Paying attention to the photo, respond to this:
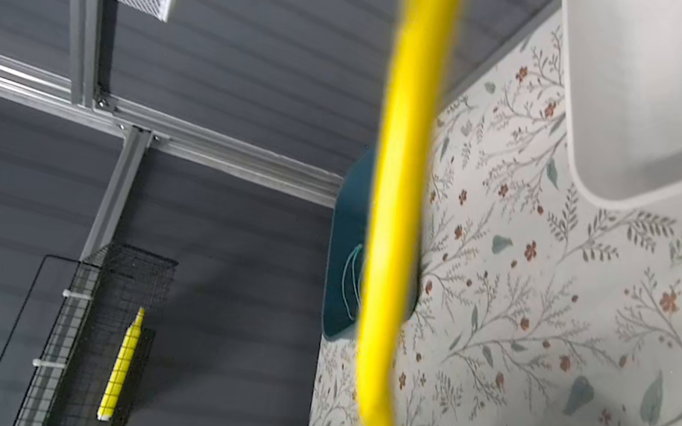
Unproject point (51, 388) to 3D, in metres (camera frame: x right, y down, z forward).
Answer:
(-0.379, 0.216, 0.749)

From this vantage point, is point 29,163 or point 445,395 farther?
point 29,163

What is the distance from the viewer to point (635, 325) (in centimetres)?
32.8

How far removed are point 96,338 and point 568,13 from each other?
2.445 ft

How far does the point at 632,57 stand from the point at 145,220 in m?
0.756

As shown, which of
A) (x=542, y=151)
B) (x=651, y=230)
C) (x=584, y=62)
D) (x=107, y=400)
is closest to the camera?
(x=651, y=230)

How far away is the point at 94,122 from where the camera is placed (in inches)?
34.57

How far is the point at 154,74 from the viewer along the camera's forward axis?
0.805 metres

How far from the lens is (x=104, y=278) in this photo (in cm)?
81.8

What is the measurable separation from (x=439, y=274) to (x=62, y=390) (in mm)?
543

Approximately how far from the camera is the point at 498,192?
514mm

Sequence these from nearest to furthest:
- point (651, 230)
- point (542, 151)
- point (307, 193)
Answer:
point (651, 230) < point (542, 151) < point (307, 193)

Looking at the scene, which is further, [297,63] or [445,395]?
[297,63]

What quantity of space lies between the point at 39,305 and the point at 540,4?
778 millimetres

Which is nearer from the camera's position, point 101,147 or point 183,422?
point 183,422

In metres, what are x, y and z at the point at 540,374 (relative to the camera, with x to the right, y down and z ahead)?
(0.163, 0.121, 0.399)

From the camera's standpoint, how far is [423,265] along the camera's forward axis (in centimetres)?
61.8

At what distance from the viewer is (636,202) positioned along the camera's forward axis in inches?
10.83

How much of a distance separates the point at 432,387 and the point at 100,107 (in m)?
0.676

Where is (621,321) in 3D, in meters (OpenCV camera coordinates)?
(0.200, 0.072, 0.340)

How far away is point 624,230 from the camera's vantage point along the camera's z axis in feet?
1.159

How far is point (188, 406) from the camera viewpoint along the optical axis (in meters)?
0.827

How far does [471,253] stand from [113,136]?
2.136 feet
